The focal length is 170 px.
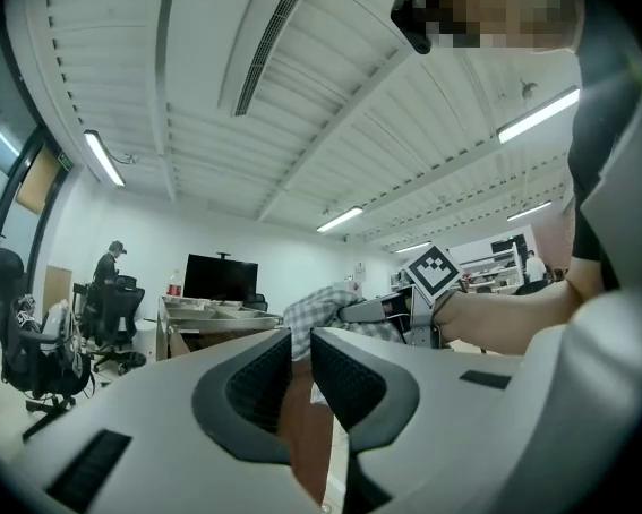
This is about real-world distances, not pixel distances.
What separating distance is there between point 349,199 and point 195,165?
2.774m

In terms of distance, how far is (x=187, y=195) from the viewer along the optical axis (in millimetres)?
2707

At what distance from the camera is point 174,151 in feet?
5.337

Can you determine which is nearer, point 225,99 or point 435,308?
point 435,308

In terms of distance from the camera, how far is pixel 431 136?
164.4cm

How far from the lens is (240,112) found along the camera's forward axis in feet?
3.574

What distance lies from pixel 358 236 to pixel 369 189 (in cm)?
213.0

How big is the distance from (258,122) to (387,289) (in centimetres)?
501.1

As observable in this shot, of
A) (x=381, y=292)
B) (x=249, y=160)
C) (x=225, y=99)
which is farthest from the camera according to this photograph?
(x=381, y=292)

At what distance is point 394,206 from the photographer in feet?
11.053

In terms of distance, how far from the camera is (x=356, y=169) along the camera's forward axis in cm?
234.1

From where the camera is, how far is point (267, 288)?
3437 mm

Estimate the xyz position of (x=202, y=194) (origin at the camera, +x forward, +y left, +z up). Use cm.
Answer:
(275.2, 232.1, 121.1)

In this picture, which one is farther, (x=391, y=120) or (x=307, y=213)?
(x=307, y=213)

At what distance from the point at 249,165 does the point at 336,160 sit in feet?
4.197

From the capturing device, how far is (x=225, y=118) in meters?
1.350

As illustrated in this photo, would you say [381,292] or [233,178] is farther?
[381,292]

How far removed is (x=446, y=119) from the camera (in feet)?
4.492

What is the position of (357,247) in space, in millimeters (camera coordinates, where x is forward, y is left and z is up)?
(4799, -1026, 267)

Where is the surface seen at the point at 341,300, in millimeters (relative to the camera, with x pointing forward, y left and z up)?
(267, -32, -69)

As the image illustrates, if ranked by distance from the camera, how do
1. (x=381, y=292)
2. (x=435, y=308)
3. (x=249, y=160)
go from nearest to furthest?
(x=435, y=308)
(x=249, y=160)
(x=381, y=292)

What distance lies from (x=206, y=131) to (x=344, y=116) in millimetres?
1617

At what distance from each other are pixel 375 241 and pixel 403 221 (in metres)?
1.115
